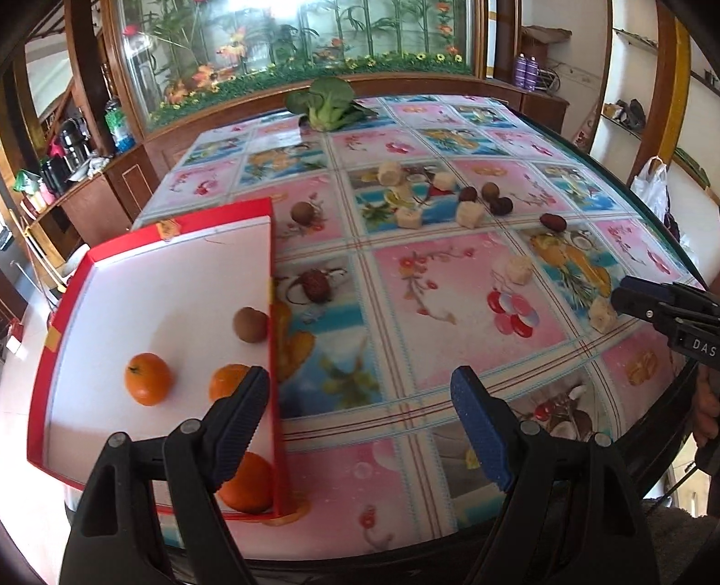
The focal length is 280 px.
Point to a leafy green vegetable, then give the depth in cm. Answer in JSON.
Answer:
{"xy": [326, 105], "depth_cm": 40.6}

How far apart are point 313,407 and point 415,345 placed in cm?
7.6

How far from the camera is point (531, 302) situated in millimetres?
191

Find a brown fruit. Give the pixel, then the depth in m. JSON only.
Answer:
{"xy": [250, 324], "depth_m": 0.170}

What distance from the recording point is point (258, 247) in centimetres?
24.3

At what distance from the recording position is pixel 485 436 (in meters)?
0.073

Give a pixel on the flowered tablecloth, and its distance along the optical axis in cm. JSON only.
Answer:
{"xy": [445, 288], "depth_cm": 20.5}

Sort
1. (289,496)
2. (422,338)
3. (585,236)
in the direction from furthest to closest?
(585,236), (422,338), (289,496)

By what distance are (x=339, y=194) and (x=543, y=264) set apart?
223mm

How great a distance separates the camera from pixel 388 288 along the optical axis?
0.209 meters

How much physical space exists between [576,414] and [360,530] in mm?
150

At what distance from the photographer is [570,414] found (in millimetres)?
131

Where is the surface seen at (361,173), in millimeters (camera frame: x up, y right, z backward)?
(147, 2, -326)

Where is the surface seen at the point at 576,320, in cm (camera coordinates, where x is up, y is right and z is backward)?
(-2.1, 17.4, -17.6)

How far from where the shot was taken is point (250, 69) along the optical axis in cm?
92.5

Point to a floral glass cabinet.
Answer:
(289, 51)

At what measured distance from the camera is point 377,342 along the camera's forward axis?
181 millimetres

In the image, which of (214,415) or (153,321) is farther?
(153,321)

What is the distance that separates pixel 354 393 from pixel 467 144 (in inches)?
16.43

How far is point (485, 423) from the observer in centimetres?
7.5

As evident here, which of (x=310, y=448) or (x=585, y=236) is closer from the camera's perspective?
(x=310, y=448)

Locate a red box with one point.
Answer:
[268, 251]
